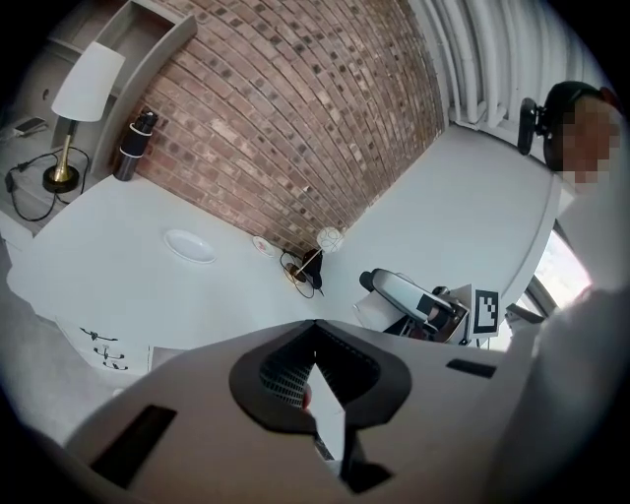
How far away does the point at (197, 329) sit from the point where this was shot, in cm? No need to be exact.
26

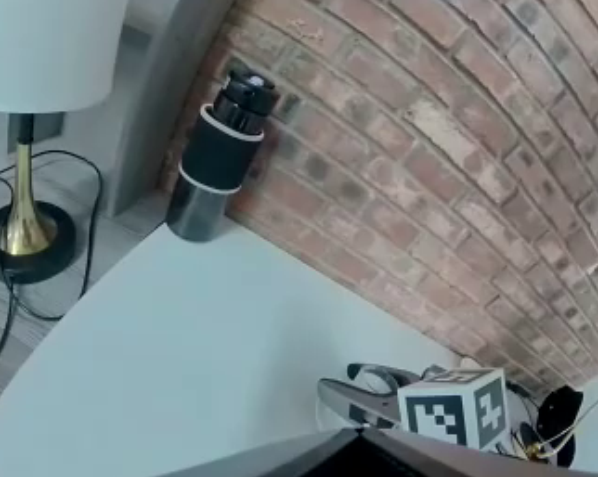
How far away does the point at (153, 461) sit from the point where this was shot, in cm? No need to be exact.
20

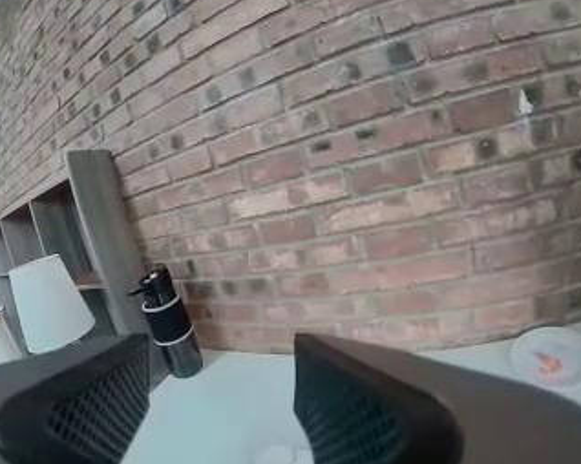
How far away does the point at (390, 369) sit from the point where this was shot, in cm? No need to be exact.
8

